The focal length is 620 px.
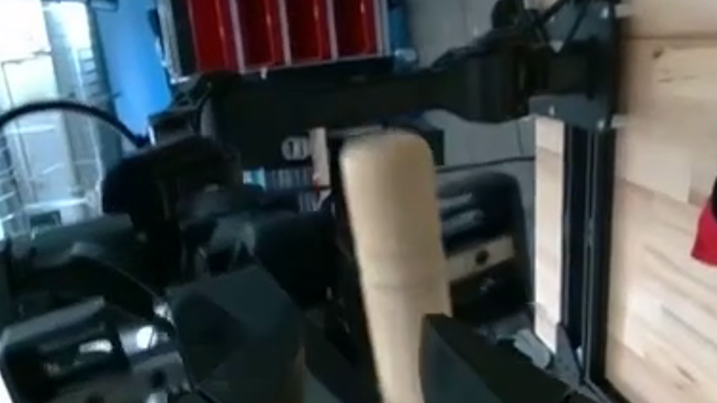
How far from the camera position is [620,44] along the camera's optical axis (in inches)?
25.37

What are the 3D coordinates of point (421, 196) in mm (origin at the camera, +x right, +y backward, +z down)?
(12, -121, -1)

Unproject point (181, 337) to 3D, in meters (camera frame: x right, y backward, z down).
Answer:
(-0.052, -0.173, 0.039)

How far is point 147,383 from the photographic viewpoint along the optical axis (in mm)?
190

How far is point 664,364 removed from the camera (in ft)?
2.067

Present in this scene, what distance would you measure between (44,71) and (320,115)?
4.696 m

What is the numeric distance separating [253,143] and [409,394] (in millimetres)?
470

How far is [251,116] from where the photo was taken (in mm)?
574

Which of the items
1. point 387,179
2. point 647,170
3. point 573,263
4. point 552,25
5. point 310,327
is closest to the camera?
point 387,179

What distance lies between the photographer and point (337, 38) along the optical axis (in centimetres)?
463.5

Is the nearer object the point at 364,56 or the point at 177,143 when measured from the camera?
the point at 177,143

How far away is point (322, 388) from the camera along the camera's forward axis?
0.145 m

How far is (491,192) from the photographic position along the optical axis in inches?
9.34

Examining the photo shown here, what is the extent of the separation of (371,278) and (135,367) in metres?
0.103

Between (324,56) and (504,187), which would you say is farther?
(324,56)

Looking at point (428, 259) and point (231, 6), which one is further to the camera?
point (231, 6)

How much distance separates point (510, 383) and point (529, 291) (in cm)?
18.2

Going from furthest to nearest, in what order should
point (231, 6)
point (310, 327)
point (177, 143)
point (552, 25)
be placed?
point (231, 6), point (552, 25), point (177, 143), point (310, 327)

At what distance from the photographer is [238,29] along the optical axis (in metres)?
4.625

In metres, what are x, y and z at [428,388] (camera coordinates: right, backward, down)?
(0.011, -0.100, 0.031)

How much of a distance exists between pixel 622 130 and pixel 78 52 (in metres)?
4.854

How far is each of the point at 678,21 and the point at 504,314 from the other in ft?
1.414

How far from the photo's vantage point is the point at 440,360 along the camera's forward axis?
0.093 m
